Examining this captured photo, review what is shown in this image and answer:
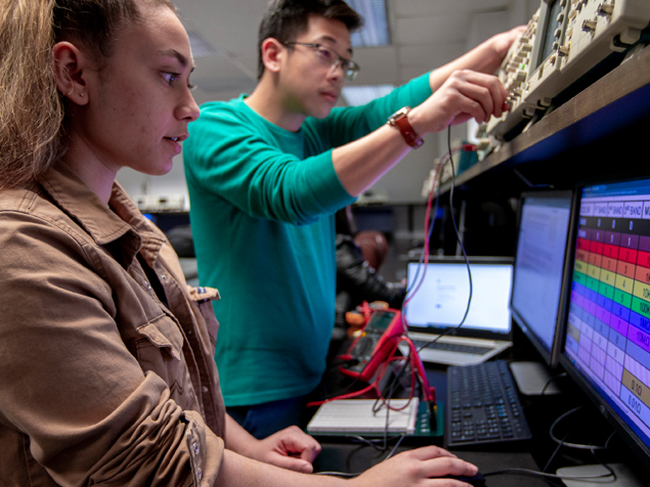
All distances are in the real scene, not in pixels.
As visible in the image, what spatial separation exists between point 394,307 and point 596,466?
1478mm

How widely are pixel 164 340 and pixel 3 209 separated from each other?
0.26 meters

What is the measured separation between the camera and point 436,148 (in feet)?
20.7

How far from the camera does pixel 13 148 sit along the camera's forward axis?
0.59m

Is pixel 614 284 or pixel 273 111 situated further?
pixel 273 111

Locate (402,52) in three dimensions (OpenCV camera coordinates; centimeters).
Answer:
(76, -186, 412)

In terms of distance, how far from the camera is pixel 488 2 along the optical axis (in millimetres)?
3073

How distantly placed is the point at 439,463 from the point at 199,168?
0.86m

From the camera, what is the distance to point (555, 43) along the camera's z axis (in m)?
0.57

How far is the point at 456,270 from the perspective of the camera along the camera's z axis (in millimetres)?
1531

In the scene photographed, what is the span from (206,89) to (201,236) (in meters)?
4.66

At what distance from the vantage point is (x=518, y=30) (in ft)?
3.66

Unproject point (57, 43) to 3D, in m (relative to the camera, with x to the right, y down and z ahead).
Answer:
(-0.37, -0.28, 0.61)

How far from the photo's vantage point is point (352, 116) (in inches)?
57.6

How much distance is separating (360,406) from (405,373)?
0.22 metres

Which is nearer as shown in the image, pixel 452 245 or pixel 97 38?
pixel 97 38

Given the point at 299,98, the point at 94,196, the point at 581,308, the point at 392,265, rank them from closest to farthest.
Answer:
the point at 94,196 → the point at 581,308 → the point at 299,98 → the point at 392,265

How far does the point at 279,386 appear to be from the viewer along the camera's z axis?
1156 mm

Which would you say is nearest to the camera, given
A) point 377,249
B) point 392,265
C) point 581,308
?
point 581,308

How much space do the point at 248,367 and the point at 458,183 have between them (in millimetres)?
923

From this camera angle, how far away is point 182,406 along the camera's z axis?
0.70 meters

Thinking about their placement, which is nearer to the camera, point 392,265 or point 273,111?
point 273,111

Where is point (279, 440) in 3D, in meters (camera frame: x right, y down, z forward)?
(-0.09, 0.40, 0.89)
